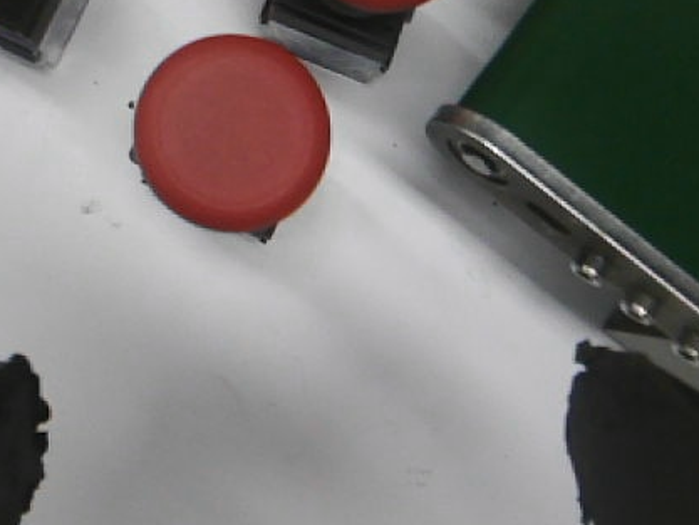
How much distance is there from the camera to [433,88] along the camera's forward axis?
0.784 feet

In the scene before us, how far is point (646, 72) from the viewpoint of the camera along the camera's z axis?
175mm

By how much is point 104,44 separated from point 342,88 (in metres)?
0.068

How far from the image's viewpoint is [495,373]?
9.51 inches

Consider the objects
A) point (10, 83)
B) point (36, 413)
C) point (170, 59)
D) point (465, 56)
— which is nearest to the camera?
point (36, 413)

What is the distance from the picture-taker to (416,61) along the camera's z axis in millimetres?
238

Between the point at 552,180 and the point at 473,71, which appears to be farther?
the point at 473,71

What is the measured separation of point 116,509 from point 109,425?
0.88 inches

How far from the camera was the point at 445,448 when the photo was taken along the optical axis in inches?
9.41

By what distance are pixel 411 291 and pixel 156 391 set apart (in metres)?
0.077

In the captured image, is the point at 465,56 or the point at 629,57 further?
the point at 465,56

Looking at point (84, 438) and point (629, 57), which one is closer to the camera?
point (629, 57)

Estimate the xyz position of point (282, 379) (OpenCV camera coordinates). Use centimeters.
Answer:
(-1.9, 3.3, 23.1)

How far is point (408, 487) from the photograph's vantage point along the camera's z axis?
0.237 m

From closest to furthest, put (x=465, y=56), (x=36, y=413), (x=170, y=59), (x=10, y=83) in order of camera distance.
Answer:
1. (x=36, y=413)
2. (x=170, y=59)
3. (x=10, y=83)
4. (x=465, y=56)

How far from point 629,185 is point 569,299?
0.077 metres

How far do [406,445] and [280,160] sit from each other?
0.111m

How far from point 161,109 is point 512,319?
0.130 meters

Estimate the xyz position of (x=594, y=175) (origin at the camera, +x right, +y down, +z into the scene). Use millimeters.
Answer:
(50, -18, 172)

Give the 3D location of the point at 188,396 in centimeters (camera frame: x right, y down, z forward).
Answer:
(-4.4, 3.7, 22.7)

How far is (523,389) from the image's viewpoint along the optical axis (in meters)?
0.243

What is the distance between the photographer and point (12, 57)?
220 mm

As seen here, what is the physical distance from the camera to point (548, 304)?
245 millimetres
